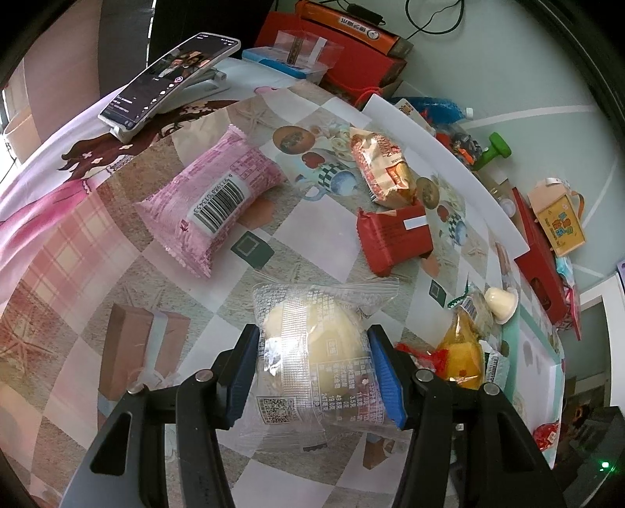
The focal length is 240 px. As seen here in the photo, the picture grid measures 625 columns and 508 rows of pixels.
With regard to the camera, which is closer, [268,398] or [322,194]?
[268,398]

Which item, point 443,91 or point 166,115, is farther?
point 443,91

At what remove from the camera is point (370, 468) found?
122mm

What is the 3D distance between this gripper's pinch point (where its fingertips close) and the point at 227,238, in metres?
0.08

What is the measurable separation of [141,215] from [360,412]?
156 mm

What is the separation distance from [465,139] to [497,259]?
33.7 centimetres

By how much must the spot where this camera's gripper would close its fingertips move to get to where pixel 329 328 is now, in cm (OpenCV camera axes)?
(0.8, -0.9, -3.0)

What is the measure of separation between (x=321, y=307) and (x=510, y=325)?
0.939 feet

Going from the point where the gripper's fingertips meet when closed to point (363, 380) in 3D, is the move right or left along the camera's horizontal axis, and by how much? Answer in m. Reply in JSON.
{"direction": "right", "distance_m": 0.023}

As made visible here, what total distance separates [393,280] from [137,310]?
18.6 cm

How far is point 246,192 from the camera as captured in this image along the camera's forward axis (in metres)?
0.14

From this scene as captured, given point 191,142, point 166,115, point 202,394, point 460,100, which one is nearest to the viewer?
point 202,394

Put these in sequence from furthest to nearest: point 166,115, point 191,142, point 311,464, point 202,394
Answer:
point 166,115 > point 191,142 > point 311,464 > point 202,394

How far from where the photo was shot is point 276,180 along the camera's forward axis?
0.17 metres

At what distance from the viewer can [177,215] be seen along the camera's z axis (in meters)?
0.11

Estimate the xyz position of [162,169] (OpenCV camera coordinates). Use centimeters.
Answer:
(-9.9, -6.6, 12.8)

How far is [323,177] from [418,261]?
0.12m

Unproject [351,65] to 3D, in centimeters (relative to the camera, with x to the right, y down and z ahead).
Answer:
(7.8, -39.5, 33.6)

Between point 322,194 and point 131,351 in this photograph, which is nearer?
point 131,351

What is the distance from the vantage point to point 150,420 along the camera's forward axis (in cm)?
5.3

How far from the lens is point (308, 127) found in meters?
0.23

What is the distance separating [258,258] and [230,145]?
0.08m

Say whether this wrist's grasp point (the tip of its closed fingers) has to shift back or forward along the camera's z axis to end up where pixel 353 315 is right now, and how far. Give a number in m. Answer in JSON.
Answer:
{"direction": "back", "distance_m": 0.022}

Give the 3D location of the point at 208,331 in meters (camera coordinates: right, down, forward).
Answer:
(-0.059, 0.036, 0.125)

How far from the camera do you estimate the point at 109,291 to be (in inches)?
4.07

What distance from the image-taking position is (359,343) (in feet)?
0.33

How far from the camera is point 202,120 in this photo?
146 millimetres
